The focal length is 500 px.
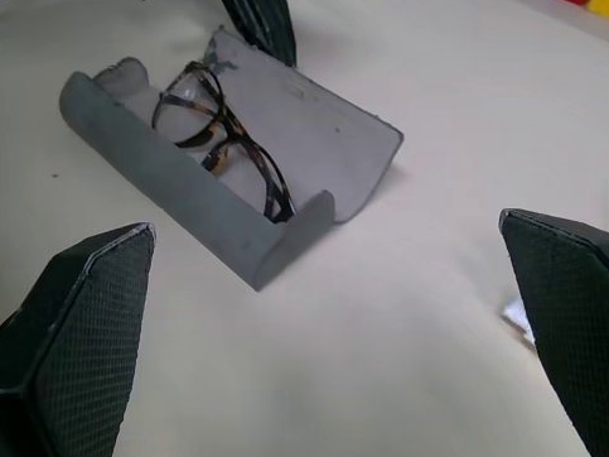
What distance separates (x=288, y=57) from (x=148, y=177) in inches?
5.27

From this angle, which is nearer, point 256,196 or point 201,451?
point 201,451

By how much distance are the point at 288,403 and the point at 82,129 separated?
7.33 inches

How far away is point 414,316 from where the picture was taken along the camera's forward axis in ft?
0.766

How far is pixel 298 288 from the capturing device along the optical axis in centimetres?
23.2

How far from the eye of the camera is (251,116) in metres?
0.297

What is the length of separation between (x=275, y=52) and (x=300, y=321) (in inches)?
7.18

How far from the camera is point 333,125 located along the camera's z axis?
11.31 inches

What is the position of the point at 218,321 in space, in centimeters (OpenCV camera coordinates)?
(-3.6, 3.9, 21.2)

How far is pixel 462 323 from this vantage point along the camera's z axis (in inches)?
9.28

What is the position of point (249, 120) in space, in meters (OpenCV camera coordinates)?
(-0.033, -0.065, 0.297)

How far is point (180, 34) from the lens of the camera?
0.363 meters

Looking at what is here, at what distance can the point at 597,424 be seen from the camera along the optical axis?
0.074 m

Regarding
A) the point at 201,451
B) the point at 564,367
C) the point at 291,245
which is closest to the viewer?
the point at 564,367

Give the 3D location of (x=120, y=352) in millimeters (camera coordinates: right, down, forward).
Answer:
(-30, 20, 81)

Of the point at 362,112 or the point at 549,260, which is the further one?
the point at 362,112

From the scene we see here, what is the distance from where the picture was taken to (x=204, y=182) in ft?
0.767

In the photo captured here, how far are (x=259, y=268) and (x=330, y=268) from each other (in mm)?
42

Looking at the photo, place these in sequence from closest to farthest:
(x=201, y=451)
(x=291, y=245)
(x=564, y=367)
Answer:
(x=564, y=367) < (x=201, y=451) < (x=291, y=245)

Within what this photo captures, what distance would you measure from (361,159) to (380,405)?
5.36 inches

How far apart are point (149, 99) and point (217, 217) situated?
0.124 metres

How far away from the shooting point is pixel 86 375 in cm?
6.8

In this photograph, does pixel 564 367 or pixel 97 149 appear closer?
pixel 564 367
